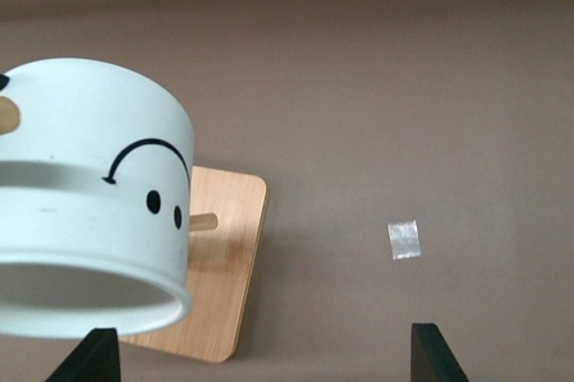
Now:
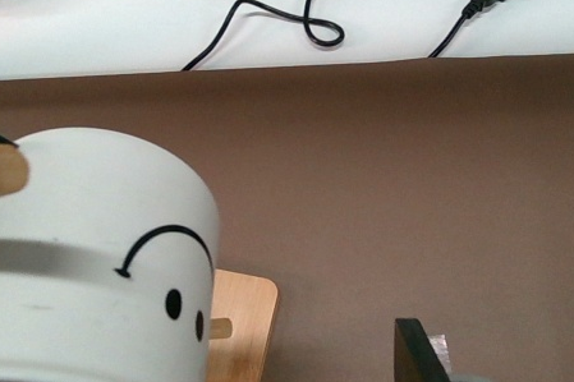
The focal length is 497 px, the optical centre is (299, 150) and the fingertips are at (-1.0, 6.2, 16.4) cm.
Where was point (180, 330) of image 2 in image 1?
[161, 221]
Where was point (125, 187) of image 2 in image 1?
[105, 109]
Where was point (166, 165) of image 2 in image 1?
[140, 88]
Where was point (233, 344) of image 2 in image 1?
[228, 233]
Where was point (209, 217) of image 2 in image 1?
[182, 129]
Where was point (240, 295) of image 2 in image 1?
[233, 191]
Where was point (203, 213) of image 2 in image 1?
[176, 127]
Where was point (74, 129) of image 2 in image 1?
[57, 60]
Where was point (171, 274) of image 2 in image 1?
[150, 178]
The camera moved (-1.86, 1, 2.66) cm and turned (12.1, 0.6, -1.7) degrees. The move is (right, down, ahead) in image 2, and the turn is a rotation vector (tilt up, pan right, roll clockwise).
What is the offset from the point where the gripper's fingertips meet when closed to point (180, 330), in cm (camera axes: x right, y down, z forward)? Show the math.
Match in image 1: (161, 221)
Lens distortion: small
With the camera's turn undone = (161, 221) rotated by (-12.1, -0.6, 1.7) degrees = (144, 329)
Parallax in x = 144 - 180 = -36 px
Pixels from centre = 144 - 299 = -155 px
Depth = (focal length × move right - pixels from centre × move ahead) / parallax = (497 × (-1.86) - (-155) × 2.66) / (-36) = (-924.42 - (-412.3)) / (-36) = -512.12 / (-36) = 14.2 cm
Right of the camera = (x - centre x) × depth / focal length = (180 - 299) × 14.2 / 497 = -3.4 cm
Down from the camera = (y - centre y) × depth / focal length = (330 - 150) × 14.2 / 497 = 5.1 cm
Offset = (right, down, depth) - fingertips = (-3.4, 5.1, 14.2) - (-1.0, 6.2, 16.4) = (-2.4, -1.1, -2.2) cm
Would closing now pinch that exact spot? maybe
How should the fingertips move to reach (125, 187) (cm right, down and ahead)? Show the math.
Match in image 1: (105, 109)
Lens distortion: small
With the camera's turn undone = (105, 109) rotated by (-12.1, -0.6, 1.7) degrees = (98, 209)
Parallax in x = 98 - 125 = -27 px
Pixels from centre = 98 - 299 = -201 px
Depth = (focal length × move right - pixels from centre × move ahead) / parallax = (497 × (-1.86) - (-201) × 2.66) / (-27) = (-924.42 - (-534.66)) / (-27) = -389.76 / (-27) = 14.4 cm
Right of the camera = (x - centre x) × depth / focal length = (125 - 299) × 14.4 / 497 = -5.0 cm
Down from the camera = (y - centre y) × depth / focal length = (187 - 150) × 14.4 / 497 = 1.1 cm
Offset = (right, down, depth) - fingertips = (-5.0, 1.1, 14.4) - (-1.0, 6.2, 16.4) = (-4.0, -5.1, -2.0) cm
Would closing now pinch that exact spot? no
